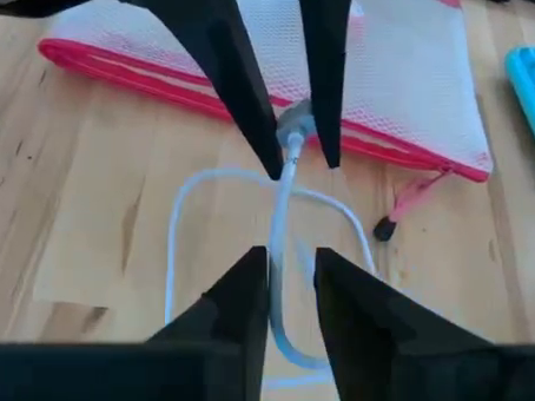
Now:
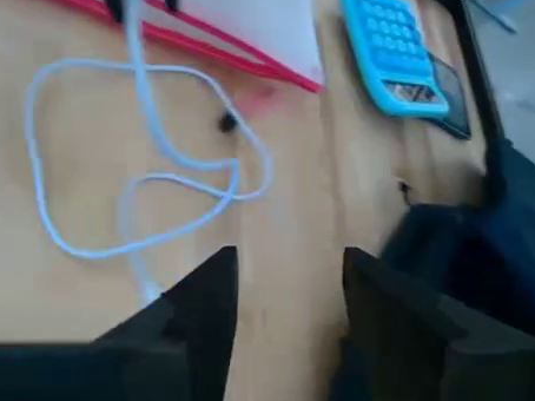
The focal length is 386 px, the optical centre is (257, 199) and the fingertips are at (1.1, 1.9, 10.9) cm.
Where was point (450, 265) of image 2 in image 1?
out of view
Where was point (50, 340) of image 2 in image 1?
out of view
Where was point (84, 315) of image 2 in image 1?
out of view
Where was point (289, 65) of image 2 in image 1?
[449, 155]
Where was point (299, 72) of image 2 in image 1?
[462, 161]
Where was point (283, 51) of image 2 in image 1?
[442, 139]
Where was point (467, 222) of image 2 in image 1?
out of view
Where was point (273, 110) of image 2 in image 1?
[433, 202]
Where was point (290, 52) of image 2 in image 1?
[448, 141]
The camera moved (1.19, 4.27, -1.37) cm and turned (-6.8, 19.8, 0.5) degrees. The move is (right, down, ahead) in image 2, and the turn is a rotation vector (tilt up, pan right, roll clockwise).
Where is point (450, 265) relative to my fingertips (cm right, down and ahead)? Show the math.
In image 1: out of view, so can't triangulate
Depth ≈ 32.2 cm
Right of the camera ≈ 16.3 cm
Down from the camera ≈ 5.6 cm
Offset = (right, down, depth) - fingertips = (16.3, 5.6, 32.2) - (1.1, 1.9, 10.9) = (15.2, 3.7, 21.3) cm
Between the fingers? no
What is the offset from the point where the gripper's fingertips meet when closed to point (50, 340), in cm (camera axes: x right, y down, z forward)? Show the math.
In image 1: out of view, so can't triangulate
Depth ≈ 19.6 cm
Right of the camera = (x - centre x) · depth / focal length = (50 - 257) · 19.6 / 386 = -10.5 cm
Down from the camera = (y - centre y) · depth / focal length = (340 - 199) · 19.6 / 386 = 7.2 cm
Offset = (right, down, depth) - fingertips = (-10.5, 7.2, 19.6) - (1.1, 1.9, 10.9) = (-11.6, 5.3, 8.7) cm
Between the fingers? no
